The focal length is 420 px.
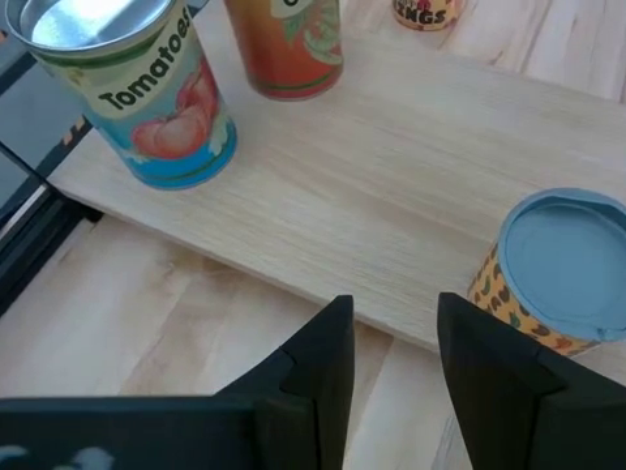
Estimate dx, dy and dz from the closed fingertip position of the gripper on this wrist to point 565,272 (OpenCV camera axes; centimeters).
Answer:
(7.9, -0.5, 5.0)

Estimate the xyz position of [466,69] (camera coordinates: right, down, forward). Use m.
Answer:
(0.104, -0.113, 0.279)

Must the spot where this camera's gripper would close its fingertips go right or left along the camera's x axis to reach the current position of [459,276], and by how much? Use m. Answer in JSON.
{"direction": "right", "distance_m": 0.055}

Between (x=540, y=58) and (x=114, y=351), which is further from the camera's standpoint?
(x=540, y=58)

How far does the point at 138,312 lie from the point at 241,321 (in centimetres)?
6.5

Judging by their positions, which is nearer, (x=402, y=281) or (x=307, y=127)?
(x=402, y=281)

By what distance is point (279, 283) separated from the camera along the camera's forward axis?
22.7 cm

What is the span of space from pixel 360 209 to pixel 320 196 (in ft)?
0.08

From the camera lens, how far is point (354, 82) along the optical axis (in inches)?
11.11

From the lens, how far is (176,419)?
0.04 metres

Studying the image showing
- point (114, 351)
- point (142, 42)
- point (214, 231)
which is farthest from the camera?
point (114, 351)

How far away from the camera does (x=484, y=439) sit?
2.90 inches

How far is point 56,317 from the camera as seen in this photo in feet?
0.91

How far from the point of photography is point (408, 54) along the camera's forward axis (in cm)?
29.0

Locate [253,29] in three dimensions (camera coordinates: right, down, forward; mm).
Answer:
(-33, -117, 246)

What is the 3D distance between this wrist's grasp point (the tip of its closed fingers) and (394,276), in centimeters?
11.2

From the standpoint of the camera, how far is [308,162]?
0.26m

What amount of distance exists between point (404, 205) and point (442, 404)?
0.370ft

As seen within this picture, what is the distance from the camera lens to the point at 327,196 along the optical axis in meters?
0.24

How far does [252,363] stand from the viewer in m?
0.25

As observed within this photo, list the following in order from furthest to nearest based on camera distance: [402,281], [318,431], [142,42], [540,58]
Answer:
[540,58] > [402,281] > [142,42] > [318,431]

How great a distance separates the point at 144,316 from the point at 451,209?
0.20 m

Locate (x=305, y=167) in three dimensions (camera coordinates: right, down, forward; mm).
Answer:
(-4, -40, 254)

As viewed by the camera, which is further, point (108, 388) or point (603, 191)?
point (108, 388)

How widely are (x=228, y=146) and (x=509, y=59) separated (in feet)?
0.82

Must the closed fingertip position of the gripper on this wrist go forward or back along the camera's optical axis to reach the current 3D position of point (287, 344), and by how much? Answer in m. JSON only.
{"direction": "back", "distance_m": 0.030}

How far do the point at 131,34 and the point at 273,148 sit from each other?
107 millimetres
